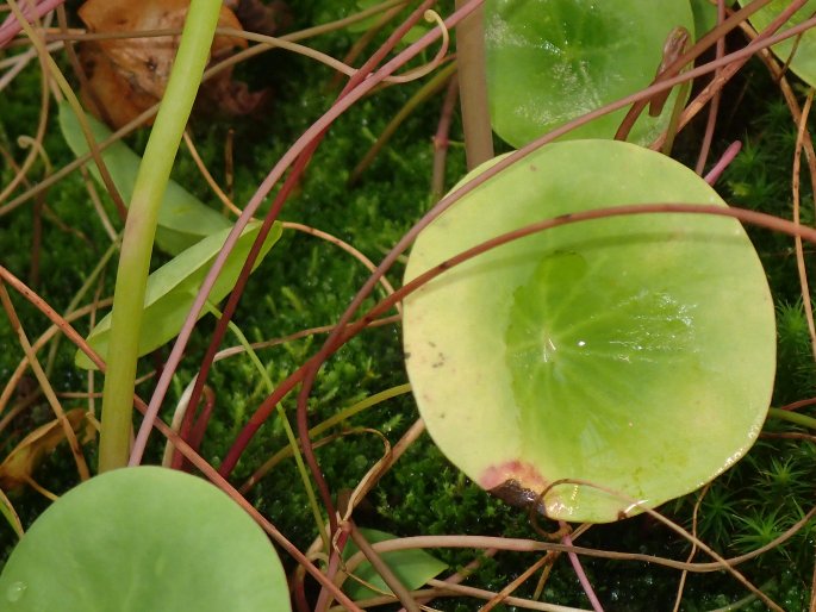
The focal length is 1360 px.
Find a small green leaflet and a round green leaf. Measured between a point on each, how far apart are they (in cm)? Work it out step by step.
Small green leaflet: pixel (182, 291), depth ≈ 23.2 cm
Round green leaf: pixel (590, 333), depth ≈ 22.3 cm
Offset in the image plane ≈ 6.9 cm
Depth offset = 23.2 - 22.3 = 0.9 cm
Total distance = sqrt(offset in the image plane^2 + depth offset^2) = sqrt(6.9^2 + 0.9^2) = 7.0 cm
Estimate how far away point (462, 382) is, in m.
0.209
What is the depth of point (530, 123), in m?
0.263
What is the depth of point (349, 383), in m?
0.278
